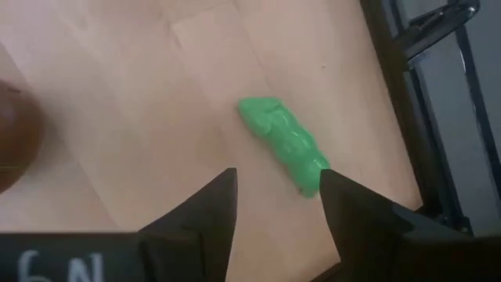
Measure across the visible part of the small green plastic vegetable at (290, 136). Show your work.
Real size ≈ 2.6 cm
Edges: (273, 151), (302, 127)
Size in the image = √((302 − 273)² + (151 − 127)²) = 38 px
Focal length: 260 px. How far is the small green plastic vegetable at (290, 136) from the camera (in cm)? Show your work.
Distance from the camera = focal length × real size / size in the image = 260 × 2.6 / 38 = 17.8 cm
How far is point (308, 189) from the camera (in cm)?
18.9
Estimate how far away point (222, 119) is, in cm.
18.1
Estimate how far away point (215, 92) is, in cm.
17.8
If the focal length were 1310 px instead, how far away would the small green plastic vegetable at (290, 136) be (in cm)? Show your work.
Distance from the camera = focal length × real size / size in the image = 1310 × 2.6 / 38 = 89.6 cm
